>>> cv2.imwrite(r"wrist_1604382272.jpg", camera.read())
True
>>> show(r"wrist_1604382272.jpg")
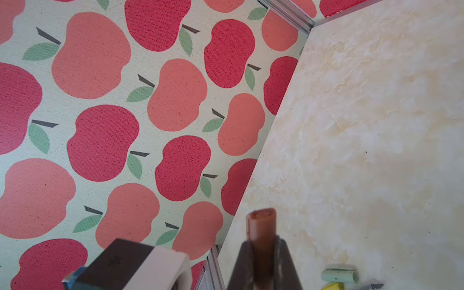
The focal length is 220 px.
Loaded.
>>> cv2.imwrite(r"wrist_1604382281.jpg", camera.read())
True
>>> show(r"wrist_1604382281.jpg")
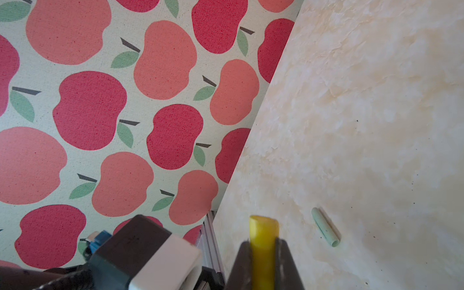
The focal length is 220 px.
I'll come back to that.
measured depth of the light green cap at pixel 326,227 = 30.2 centimetres
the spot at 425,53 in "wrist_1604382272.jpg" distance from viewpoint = 27.6 centimetres
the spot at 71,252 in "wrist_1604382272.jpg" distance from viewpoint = 65.0 centimetres
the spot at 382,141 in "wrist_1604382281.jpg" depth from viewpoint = 26.1 centimetres
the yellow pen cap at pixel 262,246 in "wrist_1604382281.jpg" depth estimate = 9.1 centimetres
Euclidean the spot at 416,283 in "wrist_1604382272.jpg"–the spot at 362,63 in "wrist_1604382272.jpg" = 33.3 centimetres
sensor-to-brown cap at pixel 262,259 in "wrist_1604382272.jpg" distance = 9.3 centimetres
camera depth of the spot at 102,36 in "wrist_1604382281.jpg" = 53.9 centimetres
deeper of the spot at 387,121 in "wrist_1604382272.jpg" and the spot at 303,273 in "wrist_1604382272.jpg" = the spot at 303,273 in "wrist_1604382272.jpg"
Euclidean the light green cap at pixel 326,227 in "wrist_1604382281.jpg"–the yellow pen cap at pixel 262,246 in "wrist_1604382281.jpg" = 25.3 centimetres
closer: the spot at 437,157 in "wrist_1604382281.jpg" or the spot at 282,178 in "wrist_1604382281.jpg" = the spot at 437,157 in "wrist_1604382281.jpg"
